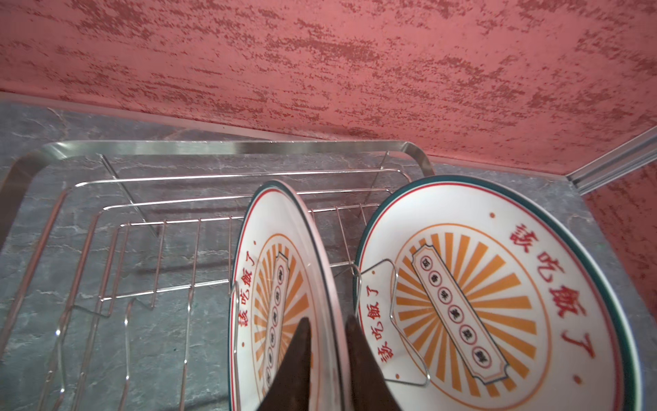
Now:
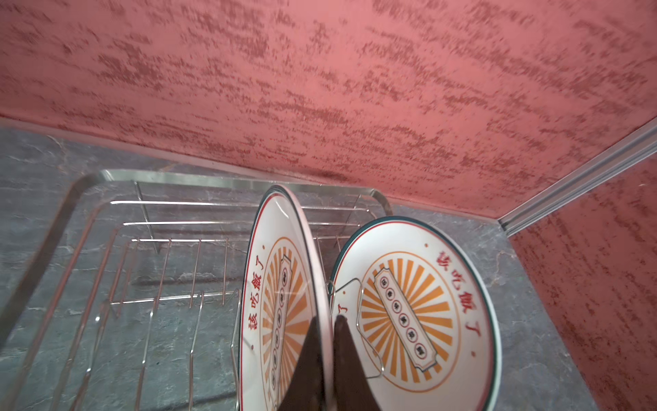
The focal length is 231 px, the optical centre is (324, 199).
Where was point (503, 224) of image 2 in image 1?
[574, 181]
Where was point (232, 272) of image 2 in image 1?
hidden
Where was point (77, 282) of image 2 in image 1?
[87, 264]
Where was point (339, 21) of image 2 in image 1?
out of view
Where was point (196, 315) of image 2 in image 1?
[213, 298]
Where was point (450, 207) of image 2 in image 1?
[506, 163]
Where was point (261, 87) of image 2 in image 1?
[266, 18]
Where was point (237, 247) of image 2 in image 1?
hidden
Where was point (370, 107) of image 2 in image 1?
[409, 32]
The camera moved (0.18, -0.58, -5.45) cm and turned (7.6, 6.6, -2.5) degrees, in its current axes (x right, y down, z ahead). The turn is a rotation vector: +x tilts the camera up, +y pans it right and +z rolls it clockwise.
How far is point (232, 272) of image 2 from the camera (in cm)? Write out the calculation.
Same point in image 1: hidden, so can't triangulate
Depth by eye ~ 29.3 cm
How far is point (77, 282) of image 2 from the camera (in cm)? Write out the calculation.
Same point in image 1: (87, 264)
Lens distortion: small
With the camera's turn undone = (87, 264) rotated by (-7.6, -6.6, 2.5) degrees = (6, 298)
Disparity in x = 6 - 77 = -71 px
Pixels from centre = 6 - 324 = -318 px
Depth = (focal length * move right - pixels from centre * move ahead) / disparity = (231 * 0.18 - (-318) * (-5.45)) / (-71) = (41.58 - 1733.1) / (-71) = -1691.52 / (-71) = 23.8 cm
